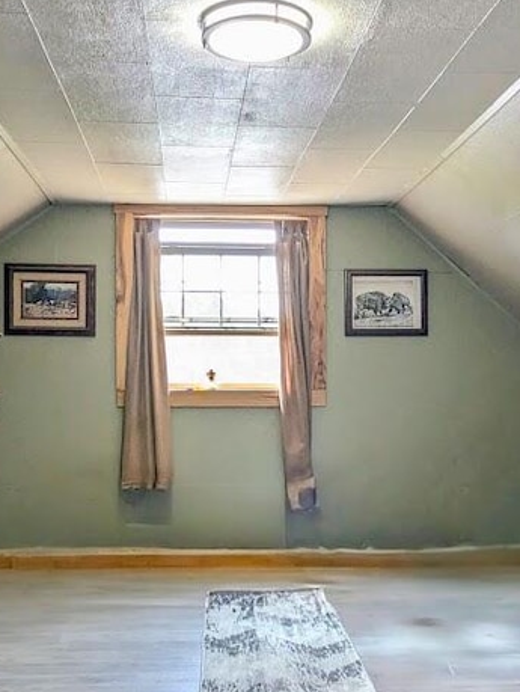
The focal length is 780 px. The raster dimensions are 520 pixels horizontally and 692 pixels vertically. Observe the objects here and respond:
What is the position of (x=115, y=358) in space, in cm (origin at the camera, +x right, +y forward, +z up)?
(-102, 546, -9)

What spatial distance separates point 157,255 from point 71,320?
753 mm

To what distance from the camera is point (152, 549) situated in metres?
5.39

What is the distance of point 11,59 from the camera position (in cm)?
308

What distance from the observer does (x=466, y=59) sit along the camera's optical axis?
10.2 feet

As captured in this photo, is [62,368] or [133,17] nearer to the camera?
[133,17]

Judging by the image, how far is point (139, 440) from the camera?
5362 mm

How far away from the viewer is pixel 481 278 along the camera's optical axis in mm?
5515

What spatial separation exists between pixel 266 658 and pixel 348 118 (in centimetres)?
252

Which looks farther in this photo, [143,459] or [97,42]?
[143,459]

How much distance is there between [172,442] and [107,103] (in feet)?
8.54

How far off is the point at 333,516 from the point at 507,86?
3.19m

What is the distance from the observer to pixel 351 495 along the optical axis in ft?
18.2

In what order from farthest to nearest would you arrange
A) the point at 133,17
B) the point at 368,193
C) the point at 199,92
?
the point at 368,193, the point at 199,92, the point at 133,17

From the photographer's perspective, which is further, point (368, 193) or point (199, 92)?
point (368, 193)

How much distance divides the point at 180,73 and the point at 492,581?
3.60m

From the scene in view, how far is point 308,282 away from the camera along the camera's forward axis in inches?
219

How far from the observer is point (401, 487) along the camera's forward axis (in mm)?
5581

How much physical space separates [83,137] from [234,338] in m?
2.06

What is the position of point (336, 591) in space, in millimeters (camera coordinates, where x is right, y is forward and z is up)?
(469, 4691, -1507)

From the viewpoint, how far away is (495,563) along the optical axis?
548cm

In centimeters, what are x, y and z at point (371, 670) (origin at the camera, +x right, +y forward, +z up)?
(48, 327, -139)

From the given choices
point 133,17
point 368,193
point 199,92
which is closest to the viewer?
point 133,17
